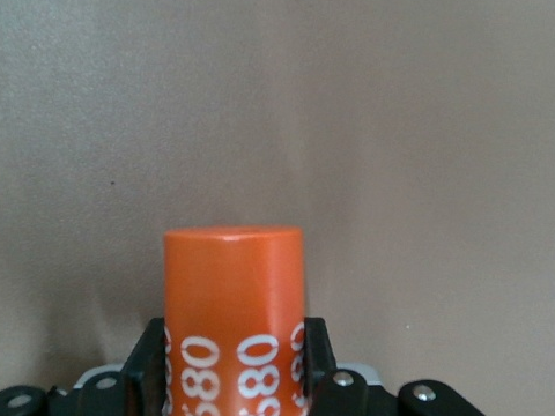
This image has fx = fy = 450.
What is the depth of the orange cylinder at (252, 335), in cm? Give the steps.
Physical size ≈ 4.2 cm
Endpoints: (165, 336), (303, 335)
Size in the image = sqrt((303 - 165)^2 + (336 - 335)^2) = 138 px
Depth = focal length * physical size / size in the image = 450 * 4.2 / 138 = 13.7 cm
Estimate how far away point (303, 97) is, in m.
0.18
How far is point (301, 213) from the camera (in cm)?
17.6
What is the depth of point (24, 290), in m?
0.15
